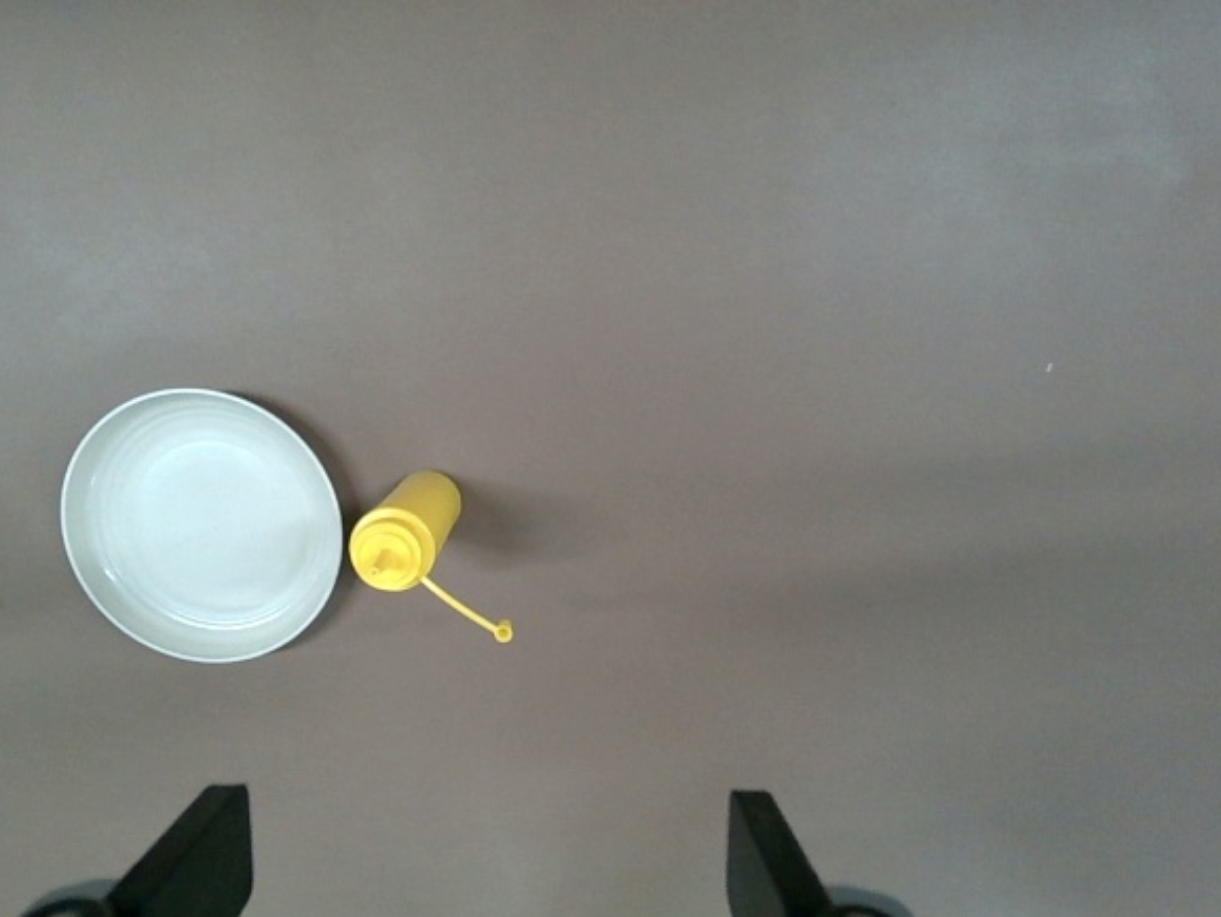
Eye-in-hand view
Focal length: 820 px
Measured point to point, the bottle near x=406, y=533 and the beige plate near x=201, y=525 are 23.5 cm apart.
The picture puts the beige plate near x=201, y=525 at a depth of 59.0 cm.
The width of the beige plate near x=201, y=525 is 19.7 cm.
